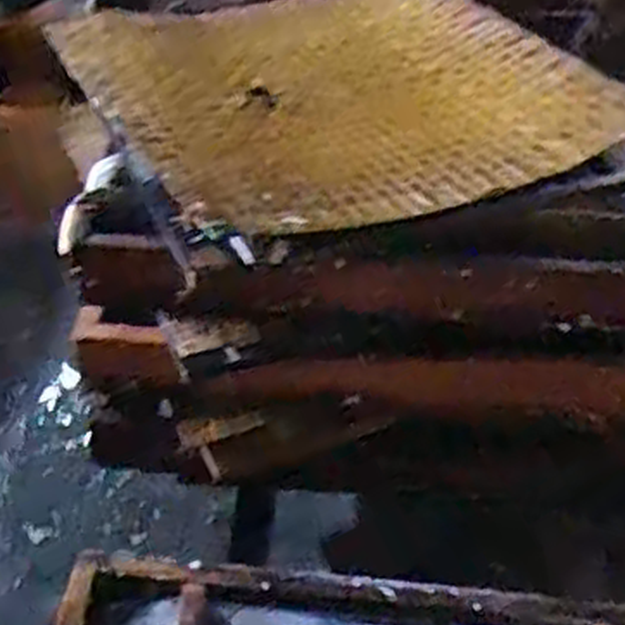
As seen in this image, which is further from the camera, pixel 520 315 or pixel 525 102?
pixel 525 102

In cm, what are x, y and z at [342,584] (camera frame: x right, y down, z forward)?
(2.4, 22.6, 82.1)

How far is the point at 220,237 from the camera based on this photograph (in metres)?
0.780

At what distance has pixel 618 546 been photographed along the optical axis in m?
1.406

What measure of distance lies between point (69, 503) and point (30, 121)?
24.75 inches

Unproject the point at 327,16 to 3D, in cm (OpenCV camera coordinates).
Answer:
(1.8, -36.8, 119.6)

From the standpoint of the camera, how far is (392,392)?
3.166ft

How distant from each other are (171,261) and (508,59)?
1.688 ft

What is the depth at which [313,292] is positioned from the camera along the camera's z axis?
87.3 cm

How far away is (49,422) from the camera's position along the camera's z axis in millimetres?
1572

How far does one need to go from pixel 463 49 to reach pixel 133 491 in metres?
0.857

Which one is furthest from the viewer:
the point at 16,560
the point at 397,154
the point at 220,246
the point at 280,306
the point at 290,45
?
the point at 16,560

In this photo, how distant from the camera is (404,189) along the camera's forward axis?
2.994 feet

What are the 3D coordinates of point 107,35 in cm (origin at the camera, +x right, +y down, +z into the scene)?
(-23.0, -31.2, 106.3)

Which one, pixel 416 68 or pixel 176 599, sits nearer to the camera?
pixel 176 599

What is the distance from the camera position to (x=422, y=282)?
87.9 centimetres

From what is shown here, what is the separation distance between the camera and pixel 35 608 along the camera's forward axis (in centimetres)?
140.4

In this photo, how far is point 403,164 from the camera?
38.51 inches

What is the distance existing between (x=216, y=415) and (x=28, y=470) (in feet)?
2.394

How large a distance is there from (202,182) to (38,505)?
89.7 centimetres

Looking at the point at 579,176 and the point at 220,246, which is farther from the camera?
the point at 579,176

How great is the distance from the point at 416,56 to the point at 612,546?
744mm

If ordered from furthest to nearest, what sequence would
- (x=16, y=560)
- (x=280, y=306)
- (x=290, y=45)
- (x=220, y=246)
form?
(x=16, y=560) > (x=290, y=45) > (x=280, y=306) > (x=220, y=246)
